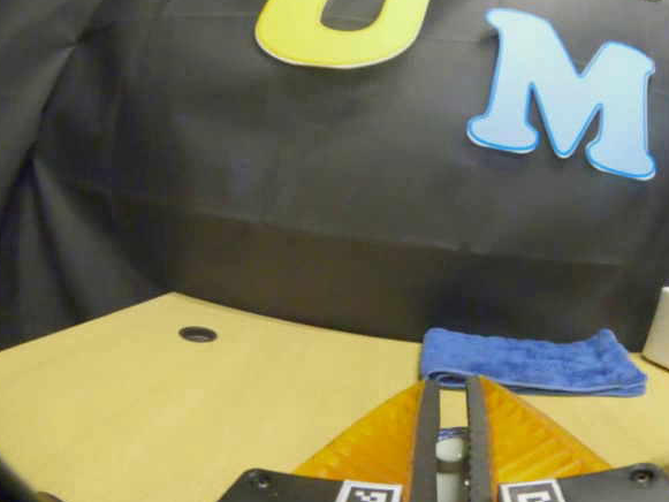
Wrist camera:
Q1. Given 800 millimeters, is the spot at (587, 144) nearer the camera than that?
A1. yes

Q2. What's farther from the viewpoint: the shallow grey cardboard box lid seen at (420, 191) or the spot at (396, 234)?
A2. No shallow grey cardboard box lid in view, so I can't say.

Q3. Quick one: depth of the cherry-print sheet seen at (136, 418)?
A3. The camera can't see the cherry-print sheet from here.

